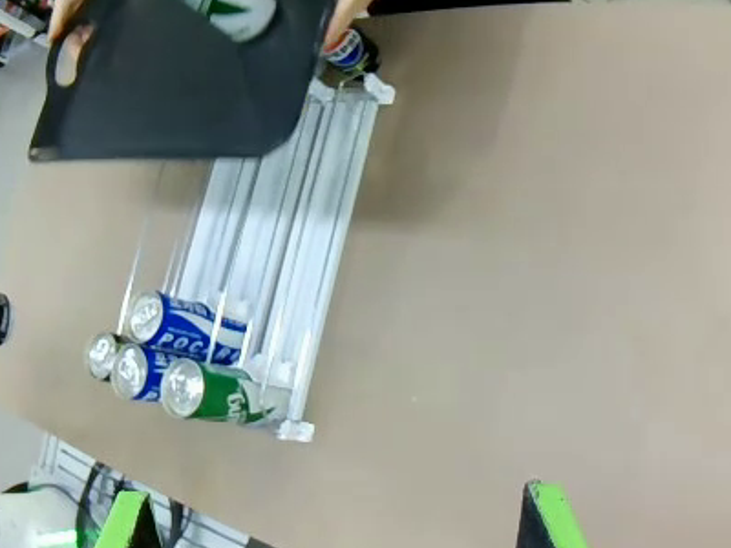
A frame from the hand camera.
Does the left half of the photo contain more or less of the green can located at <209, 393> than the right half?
more
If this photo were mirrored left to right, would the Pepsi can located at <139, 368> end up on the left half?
no
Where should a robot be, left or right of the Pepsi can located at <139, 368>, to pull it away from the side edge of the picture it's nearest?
right
